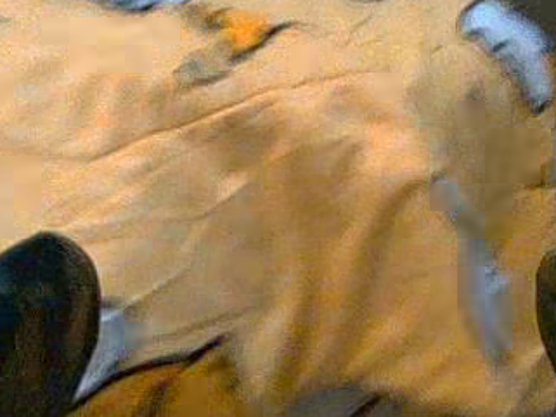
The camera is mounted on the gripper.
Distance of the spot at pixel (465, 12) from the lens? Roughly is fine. 0.59 meters
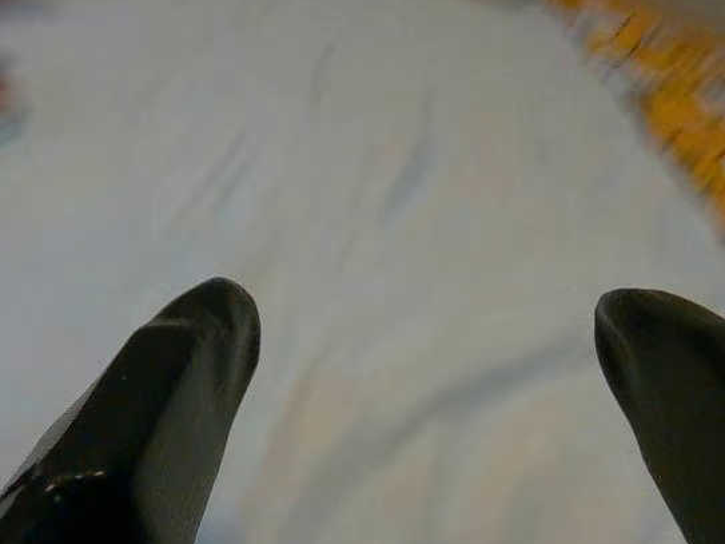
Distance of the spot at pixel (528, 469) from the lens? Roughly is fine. 0.21 meters
